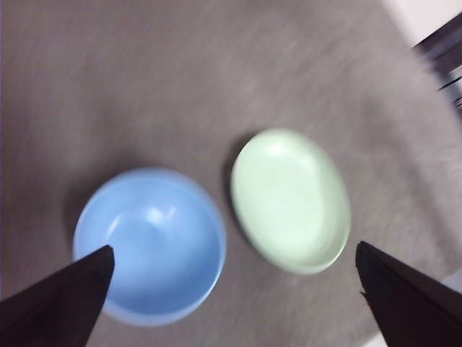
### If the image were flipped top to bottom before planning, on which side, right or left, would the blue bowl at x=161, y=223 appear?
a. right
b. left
b.

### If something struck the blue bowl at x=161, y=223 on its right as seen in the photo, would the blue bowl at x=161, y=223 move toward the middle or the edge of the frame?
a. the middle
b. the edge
b.

